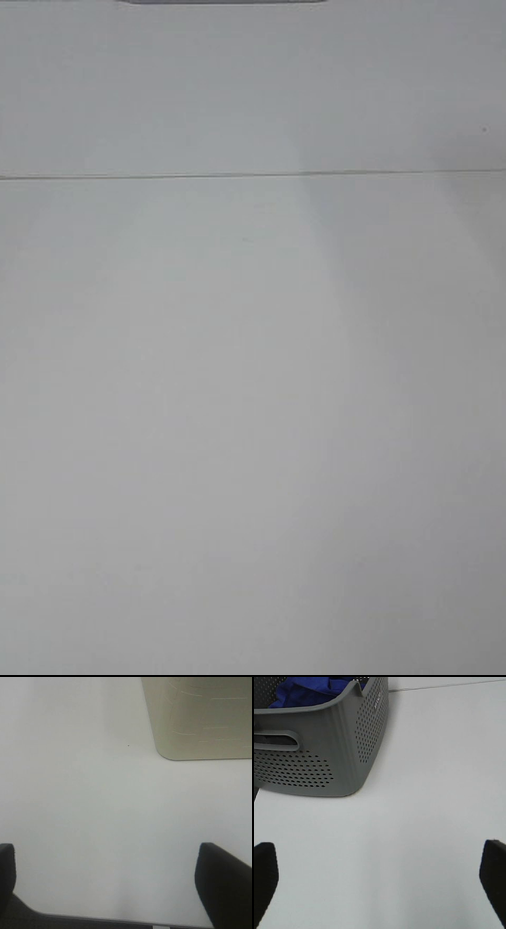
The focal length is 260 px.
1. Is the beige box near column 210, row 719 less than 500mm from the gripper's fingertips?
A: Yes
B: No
A
